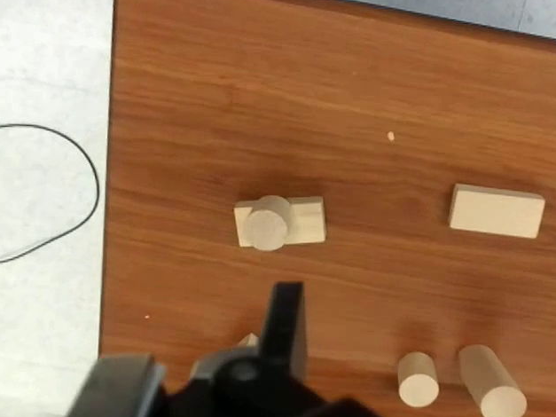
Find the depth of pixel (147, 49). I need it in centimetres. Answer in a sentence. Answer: Along the camera's viewing axis, pixel (147, 49) is 44.3 centimetres out.
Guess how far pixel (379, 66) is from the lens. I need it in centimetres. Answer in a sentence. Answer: Pixel (379, 66) is at a depth of 41.8 centimetres.
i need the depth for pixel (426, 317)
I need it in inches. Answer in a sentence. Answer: The estimated depth of pixel (426, 317) from the camera is 18.4 inches.
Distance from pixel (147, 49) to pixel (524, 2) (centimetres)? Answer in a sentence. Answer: A string stretched from pixel (524, 2) to pixel (147, 49) would measure 85.4 centimetres.
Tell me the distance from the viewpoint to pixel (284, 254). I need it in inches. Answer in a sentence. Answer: The range from the camera to pixel (284, 254) is 18.6 inches.
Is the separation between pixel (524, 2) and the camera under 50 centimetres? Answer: No.
